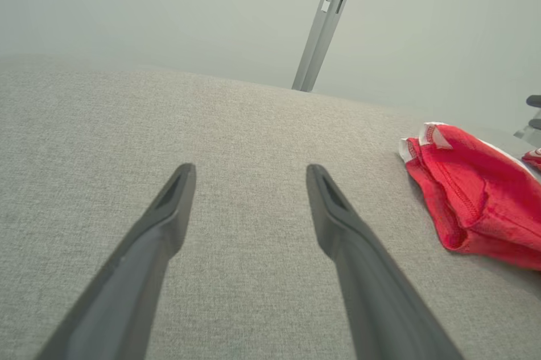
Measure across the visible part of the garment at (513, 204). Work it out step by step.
Actual size ≈ 8.1 cm
Edges: (487, 255), (530, 172)
Apparent size = √((530 - 487)² + (255 - 172)²) = 93 px
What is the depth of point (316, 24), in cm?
74.9
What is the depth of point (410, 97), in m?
0.904
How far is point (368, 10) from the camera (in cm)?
74.4
